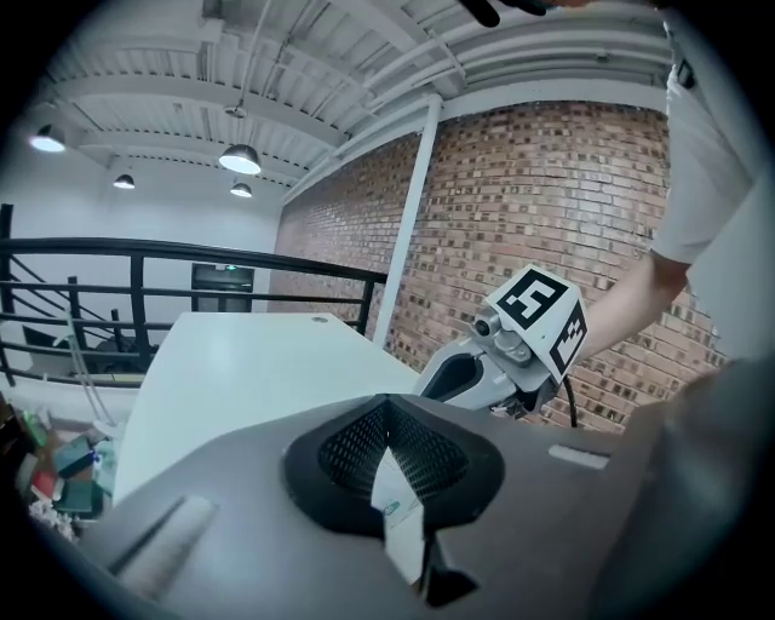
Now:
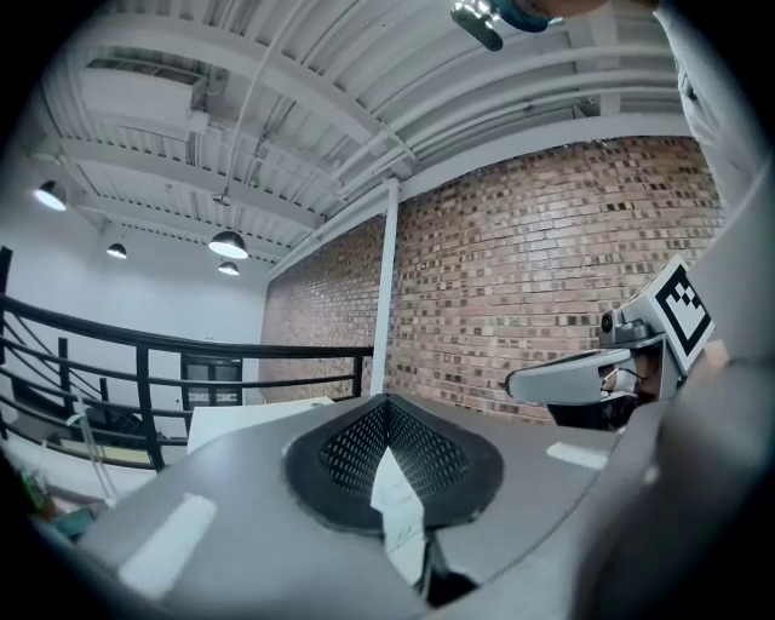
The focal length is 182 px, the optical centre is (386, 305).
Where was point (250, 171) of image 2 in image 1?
[269, 81]
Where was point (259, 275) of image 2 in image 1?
[273, 199]
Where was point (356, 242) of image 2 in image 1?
[382, 161]
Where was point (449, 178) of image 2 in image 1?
[502, 104]
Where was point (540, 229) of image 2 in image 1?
[597, 180]
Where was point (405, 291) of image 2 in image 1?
[432, 217]
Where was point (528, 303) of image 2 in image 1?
[570, 254]
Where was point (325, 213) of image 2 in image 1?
[350, 131]
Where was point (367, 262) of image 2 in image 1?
[392, 183]
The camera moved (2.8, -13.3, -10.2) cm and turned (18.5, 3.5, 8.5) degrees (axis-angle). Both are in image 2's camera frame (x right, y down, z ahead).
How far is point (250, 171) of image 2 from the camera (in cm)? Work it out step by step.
In image 1: (269, 81)
Lens distortion: too large to triangulate
Depth: about 177.5 cm
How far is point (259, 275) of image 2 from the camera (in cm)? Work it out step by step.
In image 1: (273, 199)
Lens distortion: too large to triangulate
Depth: about 505.2 cm
